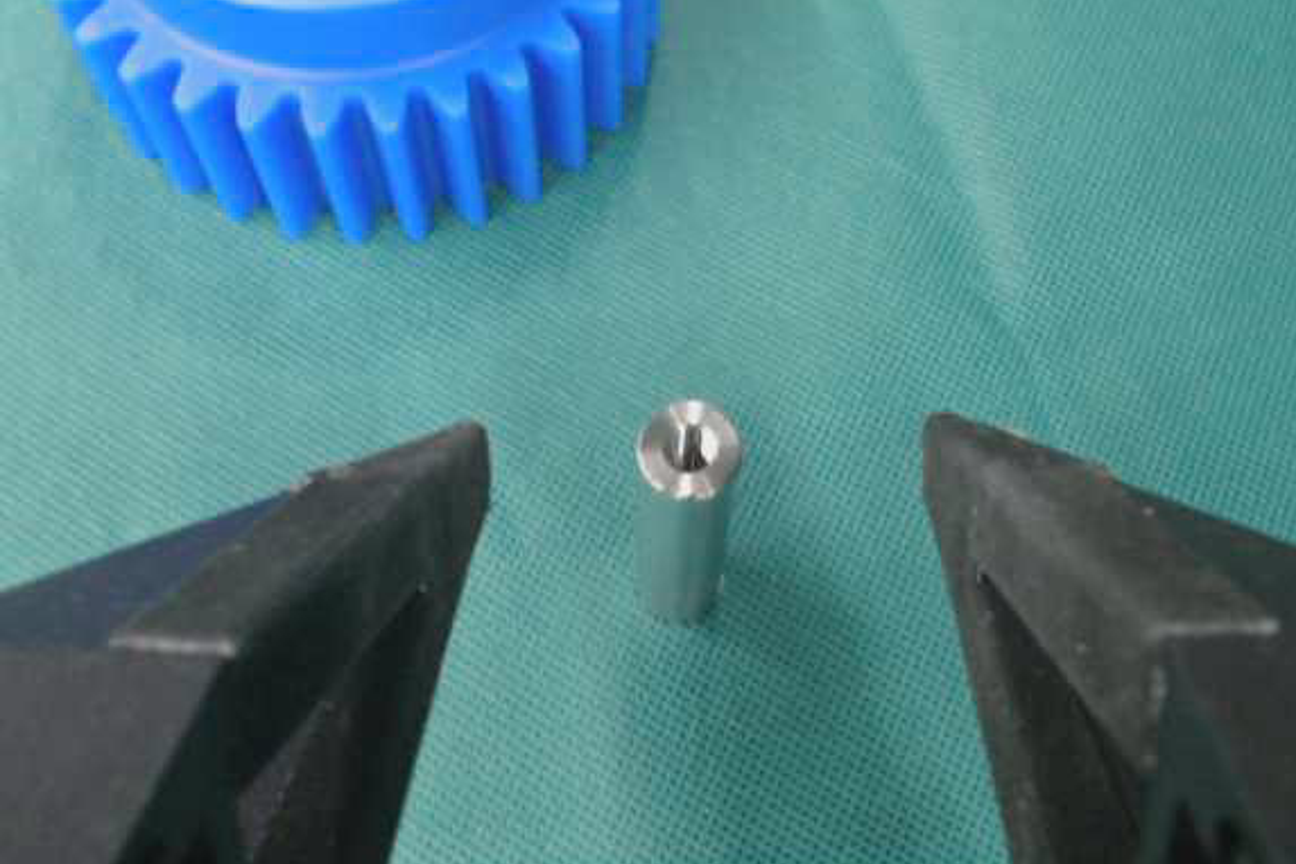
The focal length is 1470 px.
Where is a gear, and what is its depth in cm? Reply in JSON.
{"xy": [363, 1], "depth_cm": 15.5}
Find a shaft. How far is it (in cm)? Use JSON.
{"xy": [681, 510], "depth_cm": 15.3}
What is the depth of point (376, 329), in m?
0.180
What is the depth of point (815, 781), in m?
0.156
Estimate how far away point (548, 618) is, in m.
0.164
